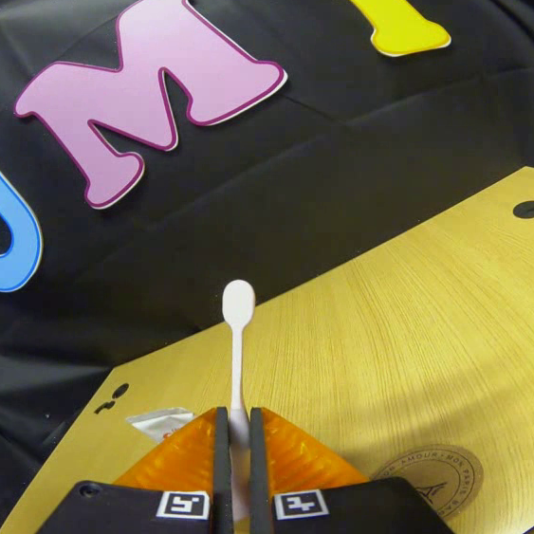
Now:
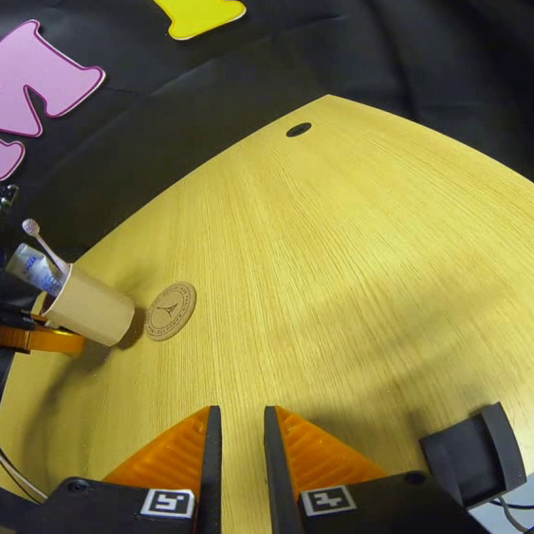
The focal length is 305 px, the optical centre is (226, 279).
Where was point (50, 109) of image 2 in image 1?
[196, 112]
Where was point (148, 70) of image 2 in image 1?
[342, 90]
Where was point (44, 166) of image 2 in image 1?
[168, 201]
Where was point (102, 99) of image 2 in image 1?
[277, 113]
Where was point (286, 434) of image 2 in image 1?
on the gripper
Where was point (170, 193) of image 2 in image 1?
[347, 275]
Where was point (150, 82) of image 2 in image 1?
[346, 106]
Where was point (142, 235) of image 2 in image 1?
[313, 335]
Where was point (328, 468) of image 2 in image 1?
on the gripper
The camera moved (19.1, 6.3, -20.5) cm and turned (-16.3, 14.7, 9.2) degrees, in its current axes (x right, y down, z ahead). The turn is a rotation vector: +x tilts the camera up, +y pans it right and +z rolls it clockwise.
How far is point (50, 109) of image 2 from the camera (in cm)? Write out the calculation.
Same point in image 1: (196, 112)
Lens distortion: too large to triangulate
Depth by eye ≈ 46.3 cm
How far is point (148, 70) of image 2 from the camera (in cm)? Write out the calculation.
Same point in image 1: (342, 90)
Lens distortion: too large to triangulate
Depth by eye ≈ 45.9 cm
